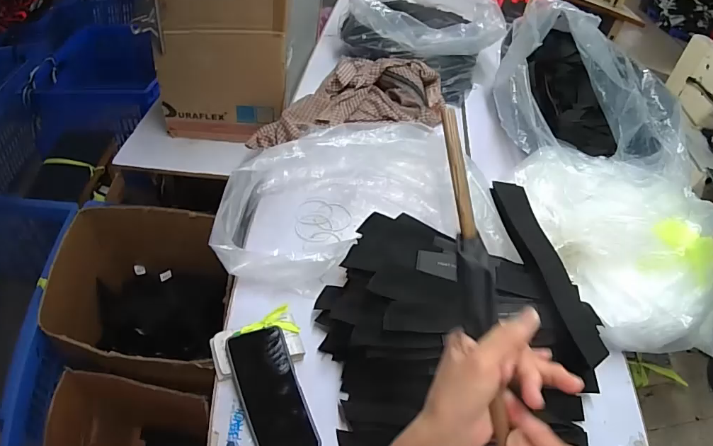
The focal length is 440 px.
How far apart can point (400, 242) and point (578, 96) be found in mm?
605

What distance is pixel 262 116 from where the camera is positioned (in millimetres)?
889

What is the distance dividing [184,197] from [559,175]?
87.5 cm

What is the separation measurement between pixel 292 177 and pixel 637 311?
59.8 cm

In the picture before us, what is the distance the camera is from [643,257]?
534 millimetres

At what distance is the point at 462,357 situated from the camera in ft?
0.95

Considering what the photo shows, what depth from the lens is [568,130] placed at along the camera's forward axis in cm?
73.2

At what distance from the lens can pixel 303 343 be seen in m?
0.56

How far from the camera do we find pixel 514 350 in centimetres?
29.0

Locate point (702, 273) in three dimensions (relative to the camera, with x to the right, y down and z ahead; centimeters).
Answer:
(53.8, 8.1, 52.2)

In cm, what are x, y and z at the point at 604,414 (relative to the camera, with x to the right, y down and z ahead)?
(33.8, 28.0, 50.1)

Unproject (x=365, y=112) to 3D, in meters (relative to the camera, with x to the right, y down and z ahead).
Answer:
(0.013, -0.222, 0.866)

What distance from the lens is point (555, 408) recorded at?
499mm

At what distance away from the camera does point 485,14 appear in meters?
1.06

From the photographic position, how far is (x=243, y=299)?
1.991 feet
